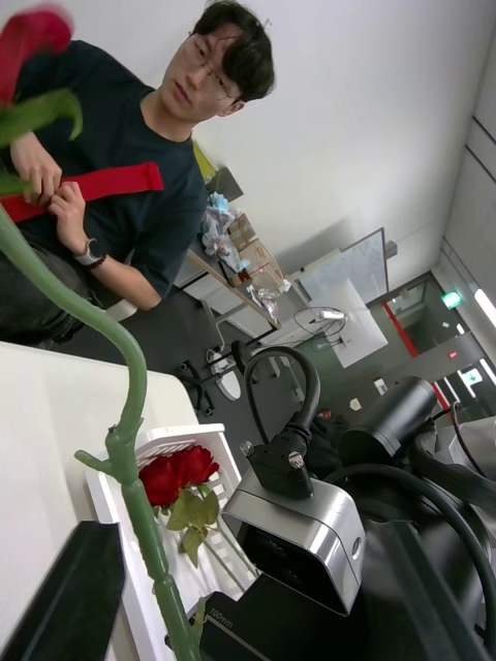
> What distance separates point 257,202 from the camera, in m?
3.036
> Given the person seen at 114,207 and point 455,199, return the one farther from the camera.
point 455,199
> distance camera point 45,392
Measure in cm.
57.1
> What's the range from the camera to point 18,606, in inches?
15.5
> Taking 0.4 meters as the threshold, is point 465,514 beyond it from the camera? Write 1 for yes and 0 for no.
0
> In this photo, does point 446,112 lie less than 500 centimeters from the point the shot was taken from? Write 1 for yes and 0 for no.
1
